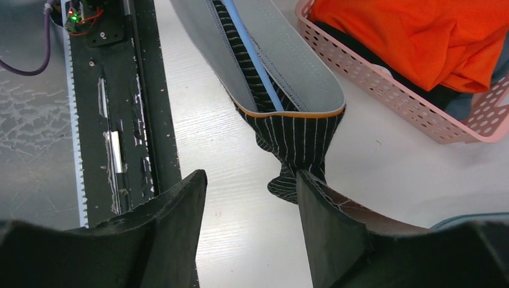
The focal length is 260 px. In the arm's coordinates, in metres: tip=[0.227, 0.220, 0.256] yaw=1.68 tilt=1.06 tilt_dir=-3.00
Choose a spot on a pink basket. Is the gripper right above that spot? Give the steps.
Pink basket: pixel (485, 127)
Spot straight below the gripper: (263, 184)
Gap right in the image ≈ 0.277 m
Gap up in the image ≈ 0.065 m
Image right, in the arm's axes = (cos(yaw), sin(yaw)) = (cos(1.68), sin(1.68)) = (-0.109, 0.994)
Image up, in the arm's axes = (-sin(yaw), cos(yaw)) = (-0.994, -0.109)
Move = gap right × image right + gap up × image up = 0.277 × (-0.109, 0.994) + 0.065 × (-0.994, -0.109) = (-0.095, 0.268) m
Goal = tip + move = (0.227, 0.220) + (-0.095, 0.268) = (0.132, 0.488) m
Length of the move = √((-0.095)² + 0.268²) = 0.284 m
Lined up (within 0.02 m)? 0.284 ≥ 0.02, so no
